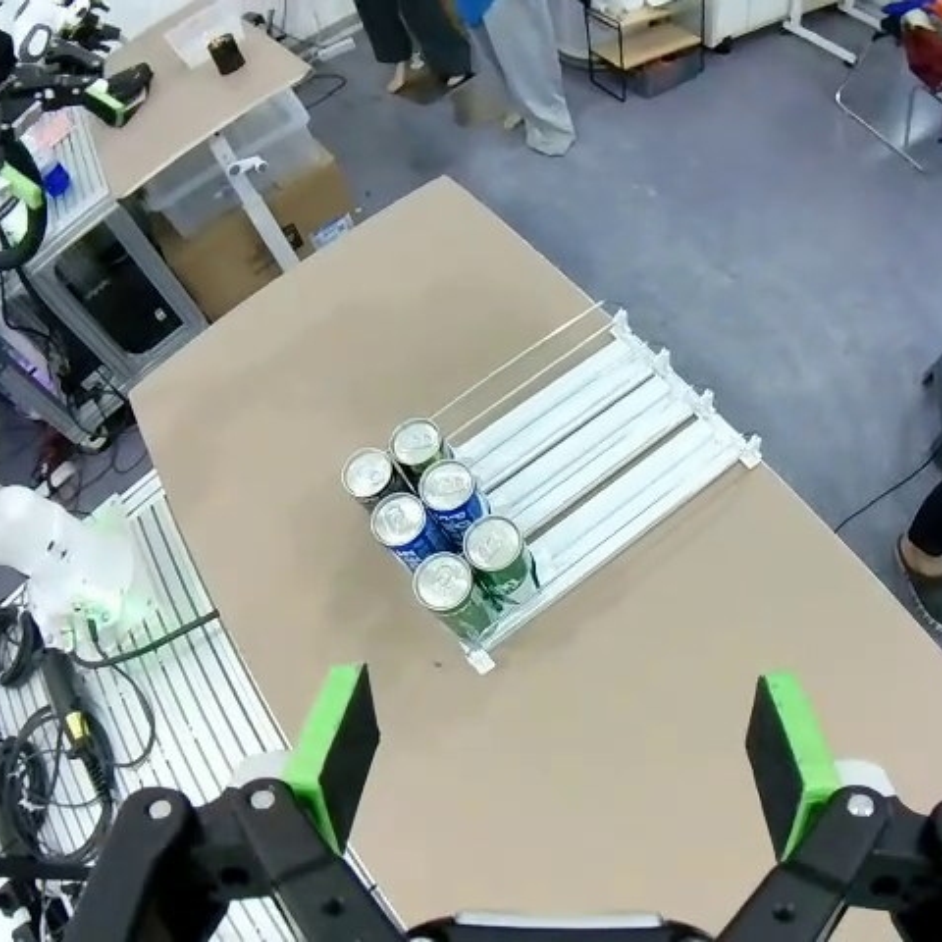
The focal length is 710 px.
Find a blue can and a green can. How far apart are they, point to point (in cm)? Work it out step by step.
Blue can: at (405, 528), depth ≈ 62.1 cm
Green can: at (497, 550), depth ≈ 60.3 cm
Gap in the image plane ≈ 8.6 cm
Depth gap = 62.1 - 60.3 = 1.8 cm
Straight-line distance = √(gap in the image plane² + depth gap²) = √(8.6² + 1.8²) = 8.8 cm
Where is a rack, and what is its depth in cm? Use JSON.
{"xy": [615, 442], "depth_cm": 78.4}
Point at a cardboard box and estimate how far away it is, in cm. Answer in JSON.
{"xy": [226, 263], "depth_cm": 193.8}
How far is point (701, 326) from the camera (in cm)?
191.6
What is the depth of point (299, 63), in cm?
150.3
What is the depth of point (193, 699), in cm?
86.0
